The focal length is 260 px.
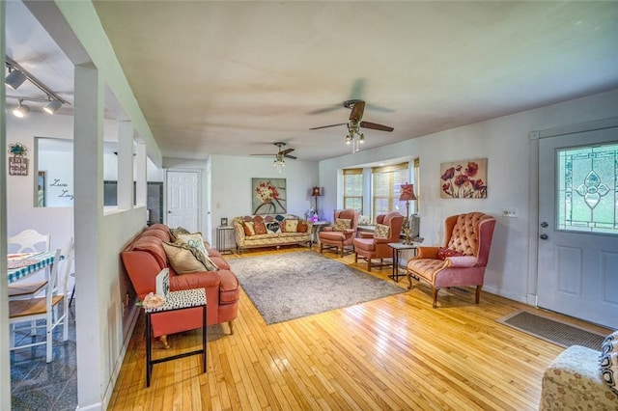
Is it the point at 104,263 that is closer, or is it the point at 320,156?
the point at 104,263

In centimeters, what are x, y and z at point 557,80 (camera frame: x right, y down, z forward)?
(230, -116, 241)

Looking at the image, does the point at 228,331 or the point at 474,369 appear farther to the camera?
the point at 228,331

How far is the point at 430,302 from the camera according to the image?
3318mm

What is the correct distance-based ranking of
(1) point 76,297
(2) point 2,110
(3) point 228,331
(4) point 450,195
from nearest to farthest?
1. (2) point 2,110
2. (1) point 76,297
3. (3) point 228,331
4. (4) point 450,195

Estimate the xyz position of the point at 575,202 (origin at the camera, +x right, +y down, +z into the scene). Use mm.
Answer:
(2988, -38, 2914)

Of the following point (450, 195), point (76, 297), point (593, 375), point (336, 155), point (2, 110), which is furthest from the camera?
point (336, 155)

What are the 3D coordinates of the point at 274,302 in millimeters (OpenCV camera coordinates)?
(-434, 1229, 3299)

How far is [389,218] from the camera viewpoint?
4.89 meters

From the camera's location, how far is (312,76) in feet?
7.53

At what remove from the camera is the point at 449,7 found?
1458mm

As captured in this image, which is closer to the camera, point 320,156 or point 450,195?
point 450,195

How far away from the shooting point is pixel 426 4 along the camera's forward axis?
1.44 metres

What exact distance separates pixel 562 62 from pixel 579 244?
1998 mm

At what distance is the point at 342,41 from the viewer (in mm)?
1785

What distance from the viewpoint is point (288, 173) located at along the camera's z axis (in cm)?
743

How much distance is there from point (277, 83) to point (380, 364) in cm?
260

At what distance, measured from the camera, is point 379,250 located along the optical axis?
15.5 ft

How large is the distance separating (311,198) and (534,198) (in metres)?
5.36

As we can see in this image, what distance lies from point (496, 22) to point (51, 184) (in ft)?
28.2

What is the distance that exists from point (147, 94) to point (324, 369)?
3.06 meters

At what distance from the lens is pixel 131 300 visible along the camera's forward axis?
9.05 feet

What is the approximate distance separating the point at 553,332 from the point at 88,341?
3915 mm
